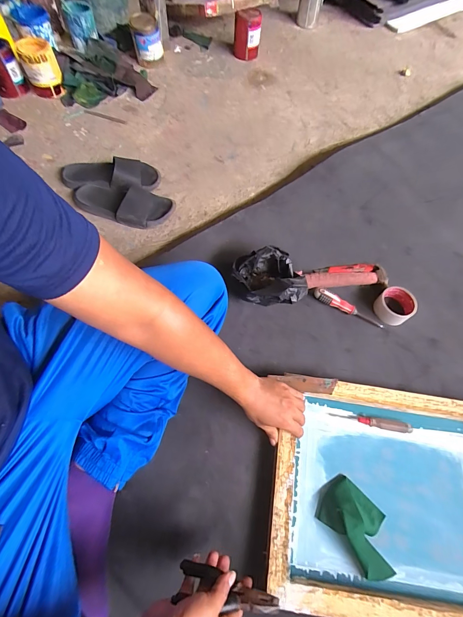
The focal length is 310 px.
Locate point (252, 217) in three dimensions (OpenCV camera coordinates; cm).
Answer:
(5.9, -25.1, 83.6)

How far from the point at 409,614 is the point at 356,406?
322 mm

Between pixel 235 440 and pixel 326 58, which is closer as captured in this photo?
pixel 235 440

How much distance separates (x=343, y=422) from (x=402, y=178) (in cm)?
75.7

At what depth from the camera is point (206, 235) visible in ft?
2.677

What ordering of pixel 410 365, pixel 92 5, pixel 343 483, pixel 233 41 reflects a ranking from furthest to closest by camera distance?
1. pixel 233 41
2. pixel 92 5
3. pixel 410 365
4. pixel 343 483

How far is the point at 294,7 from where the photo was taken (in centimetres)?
123.6

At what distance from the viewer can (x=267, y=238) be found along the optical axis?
0.816 m

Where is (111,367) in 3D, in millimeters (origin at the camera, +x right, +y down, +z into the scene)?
(-201, 99, 519)

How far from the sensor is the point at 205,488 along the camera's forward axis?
1.913 feet

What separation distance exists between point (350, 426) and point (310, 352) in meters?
0.174

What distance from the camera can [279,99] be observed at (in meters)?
1.116

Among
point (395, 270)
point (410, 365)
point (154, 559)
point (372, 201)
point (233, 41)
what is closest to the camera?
point (154, 559)

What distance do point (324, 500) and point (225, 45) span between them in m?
1.528

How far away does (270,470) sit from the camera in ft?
2.001

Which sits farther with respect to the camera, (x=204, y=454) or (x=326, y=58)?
(x=326, y=58)

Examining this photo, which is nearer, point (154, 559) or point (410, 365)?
point (154, 559)

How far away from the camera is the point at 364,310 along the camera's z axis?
74.9 cm

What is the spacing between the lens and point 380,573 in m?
0.529

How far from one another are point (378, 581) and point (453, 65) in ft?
6.011

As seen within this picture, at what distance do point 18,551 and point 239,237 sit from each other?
2.329 ft

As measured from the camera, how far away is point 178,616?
37.1 centimetres

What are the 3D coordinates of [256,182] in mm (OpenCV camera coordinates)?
(80, -398, 955)
